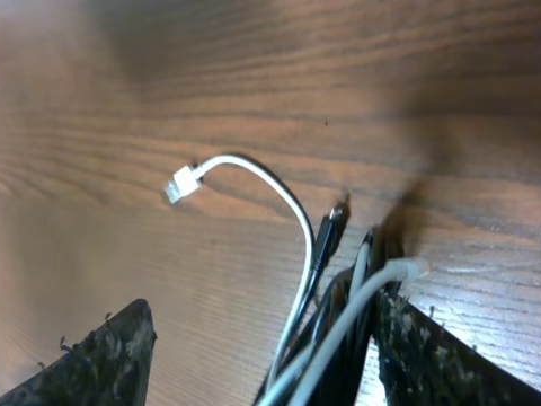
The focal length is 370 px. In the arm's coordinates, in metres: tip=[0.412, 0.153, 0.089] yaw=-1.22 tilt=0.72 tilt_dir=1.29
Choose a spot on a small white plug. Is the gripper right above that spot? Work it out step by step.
Small white plug: at (184, 185)
Spot straight below the gripper: (373, 270)
Offset right in the picture ≈ -0.123 m
Offset up in the picture ≈ 0.041 m
Picture right, in the arm's axes = (cos(yaw), sin(yaw)) = (cos(-1.22), sin(-1.22)) = (0.344, -0.939)
Picture up, in the arm's axes = (-sin(yaw), cos(yaw)) = (0.939, 0.344)
Move = offset right * picture right + offset up * picture up = -0.123 * (0.344, -0.939) + 0.041 * (0.939, 0.344) = (-0.004, 0.130) m
Goal = tip + move = (0.412, 0.153) + (-0.004, 0.130) = (0.408, 0.283) m
Length of the move = sqrt((-0.004)^2 + 0.130^2) = 0.130 m
Lined up (within 0.02 m)? 0.130 >= 0.02, so no
